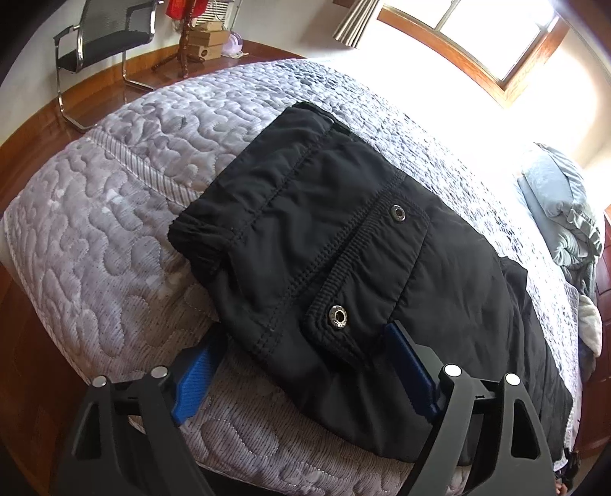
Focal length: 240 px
> So how far away from us is the spot at column 362, row 316 in this picture?
11.6 centimeters.
> The spot at column 487, row 161 and the spot at column 484, row 349: which is further from the camera?
The spot at column 487, row 161.
> please estimate depth for the spot at column 287, row 180
13.3 centimeters.
